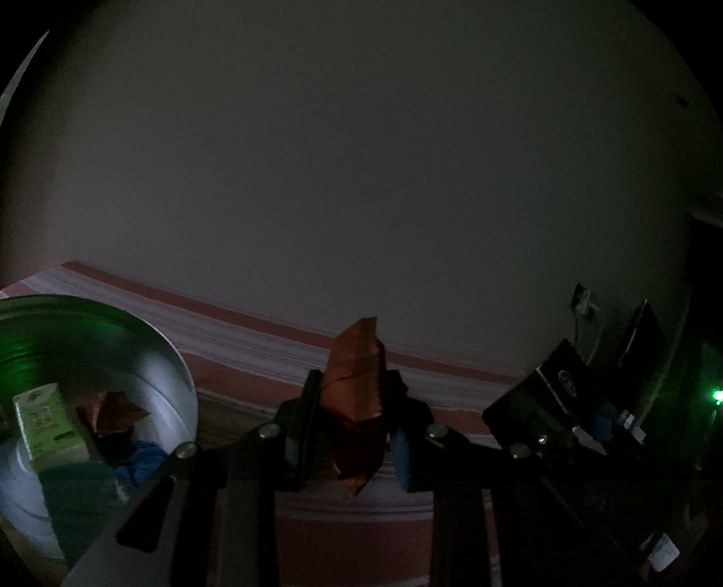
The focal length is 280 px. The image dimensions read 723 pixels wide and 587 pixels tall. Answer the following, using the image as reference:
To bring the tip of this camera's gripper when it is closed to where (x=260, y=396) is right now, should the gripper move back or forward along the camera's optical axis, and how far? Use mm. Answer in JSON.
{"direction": "forward", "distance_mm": 151}

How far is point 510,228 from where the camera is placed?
543 mm

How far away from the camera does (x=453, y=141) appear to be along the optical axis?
17.92 inches

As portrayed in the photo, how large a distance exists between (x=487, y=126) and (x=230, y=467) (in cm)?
64.6

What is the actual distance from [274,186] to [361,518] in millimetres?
486

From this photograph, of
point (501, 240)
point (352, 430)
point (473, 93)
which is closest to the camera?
point (352, 430)

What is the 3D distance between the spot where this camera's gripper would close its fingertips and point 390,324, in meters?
0.446

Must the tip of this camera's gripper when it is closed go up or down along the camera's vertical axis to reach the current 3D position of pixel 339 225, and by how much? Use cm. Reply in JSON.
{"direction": "up", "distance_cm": 18.2}

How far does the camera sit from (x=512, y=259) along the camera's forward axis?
0.572 meters

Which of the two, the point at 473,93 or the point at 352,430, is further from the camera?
the point at 473,93

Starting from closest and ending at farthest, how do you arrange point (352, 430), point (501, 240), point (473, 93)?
point (352, 430)
point (473, 93)
point (501, 240)

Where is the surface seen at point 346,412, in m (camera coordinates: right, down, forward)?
(-0.003, 0.036, 0.090)

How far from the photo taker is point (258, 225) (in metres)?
0.462

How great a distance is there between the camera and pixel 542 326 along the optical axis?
2.188ft

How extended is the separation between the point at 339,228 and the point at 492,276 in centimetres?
35.6

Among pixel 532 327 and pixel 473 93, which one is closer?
pixel 473 93

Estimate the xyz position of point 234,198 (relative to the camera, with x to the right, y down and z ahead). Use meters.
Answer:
(-0.217, -0.193, 0.436)

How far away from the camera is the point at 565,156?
491mm

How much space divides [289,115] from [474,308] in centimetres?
54.9

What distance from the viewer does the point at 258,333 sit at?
428 mm

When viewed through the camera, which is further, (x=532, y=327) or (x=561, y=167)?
(x=532, y=327)

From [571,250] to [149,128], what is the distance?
3.440 ft

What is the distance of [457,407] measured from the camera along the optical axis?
0.404 meters

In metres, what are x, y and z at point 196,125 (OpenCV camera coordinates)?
(-0.293, -0.332, 0.369)

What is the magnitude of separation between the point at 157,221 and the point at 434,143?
1.796 feet

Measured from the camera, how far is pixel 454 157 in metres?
0.469

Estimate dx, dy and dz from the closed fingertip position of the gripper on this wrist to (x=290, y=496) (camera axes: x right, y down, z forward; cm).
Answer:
(-5.1, 11.0, 4.5)
